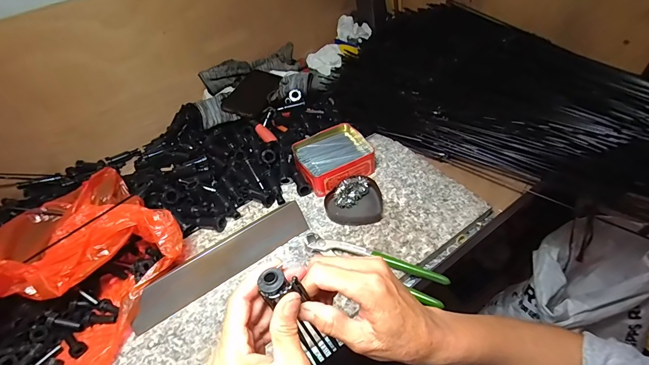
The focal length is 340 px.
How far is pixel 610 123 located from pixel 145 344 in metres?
0.71

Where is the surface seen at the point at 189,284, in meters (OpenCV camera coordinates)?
(-0.184, 0.139, 0.457)

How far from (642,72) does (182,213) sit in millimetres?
753

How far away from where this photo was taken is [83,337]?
17.36 inches

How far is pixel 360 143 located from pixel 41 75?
55.4 centimetres

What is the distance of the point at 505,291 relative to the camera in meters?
1.05

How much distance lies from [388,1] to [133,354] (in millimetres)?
865

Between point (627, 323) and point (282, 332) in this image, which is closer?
point (282, 332)

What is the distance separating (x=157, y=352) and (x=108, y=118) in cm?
46.9

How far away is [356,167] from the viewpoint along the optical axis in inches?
22.65

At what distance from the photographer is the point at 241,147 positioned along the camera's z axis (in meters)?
0.62

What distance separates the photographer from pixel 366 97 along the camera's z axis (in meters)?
0.73

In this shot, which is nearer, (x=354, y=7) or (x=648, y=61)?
(x=648, y=61)

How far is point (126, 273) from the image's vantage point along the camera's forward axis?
0.49 meters

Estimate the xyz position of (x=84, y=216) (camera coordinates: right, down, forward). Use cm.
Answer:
(-32.6, 4.7, 45.7)

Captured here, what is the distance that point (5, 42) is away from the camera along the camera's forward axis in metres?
0.51

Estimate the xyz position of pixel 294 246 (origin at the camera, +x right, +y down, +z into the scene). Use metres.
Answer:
(-0.045, 0.096, 0.505)

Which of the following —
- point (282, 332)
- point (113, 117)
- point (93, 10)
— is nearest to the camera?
point (282, 332)

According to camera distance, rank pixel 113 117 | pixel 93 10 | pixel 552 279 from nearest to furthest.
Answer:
pixel 93 10
pixel 113 117
pixel 552 279

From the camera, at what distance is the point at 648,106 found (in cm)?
47.4

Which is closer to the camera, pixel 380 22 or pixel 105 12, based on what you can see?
pixel 105 12

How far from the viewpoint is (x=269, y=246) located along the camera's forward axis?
1.660 feet

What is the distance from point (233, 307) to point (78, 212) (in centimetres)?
36.2
